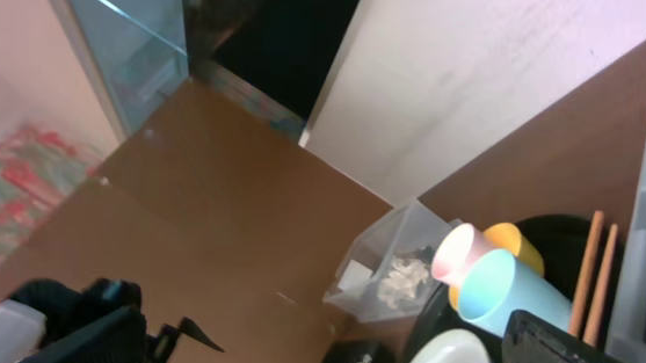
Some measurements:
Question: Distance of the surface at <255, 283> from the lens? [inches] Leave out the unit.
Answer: 37.8

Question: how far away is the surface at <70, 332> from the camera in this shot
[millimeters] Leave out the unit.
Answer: 487

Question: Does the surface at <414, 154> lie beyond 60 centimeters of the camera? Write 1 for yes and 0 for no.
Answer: 1

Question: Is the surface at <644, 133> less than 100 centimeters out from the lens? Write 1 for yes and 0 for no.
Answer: 1

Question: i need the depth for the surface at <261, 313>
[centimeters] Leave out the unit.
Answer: 93.4

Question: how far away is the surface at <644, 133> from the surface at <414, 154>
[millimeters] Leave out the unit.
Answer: 542

